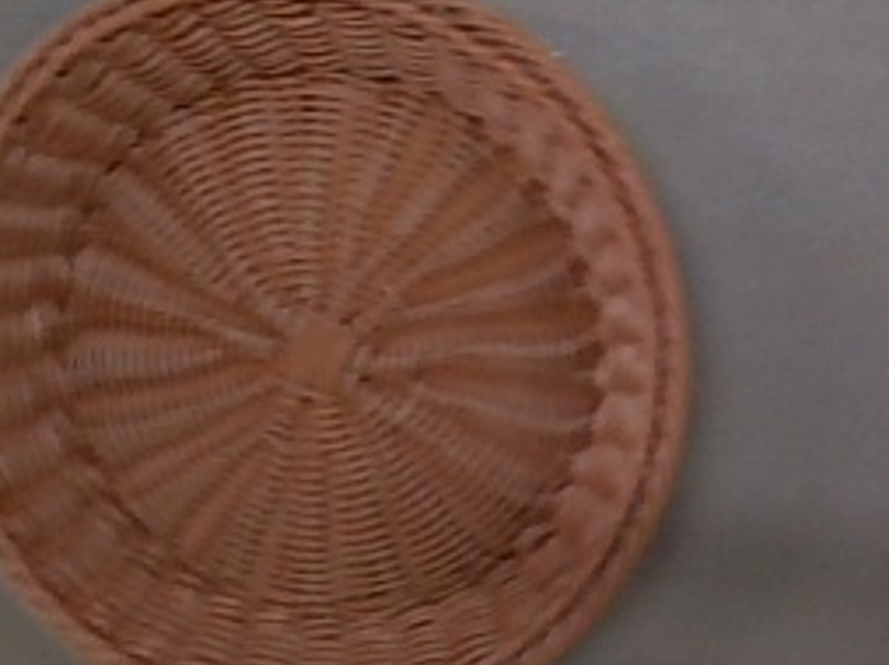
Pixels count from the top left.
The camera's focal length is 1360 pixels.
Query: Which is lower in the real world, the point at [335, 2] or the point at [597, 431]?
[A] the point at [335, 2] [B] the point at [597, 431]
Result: B
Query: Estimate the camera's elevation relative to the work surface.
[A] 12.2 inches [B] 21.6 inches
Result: B
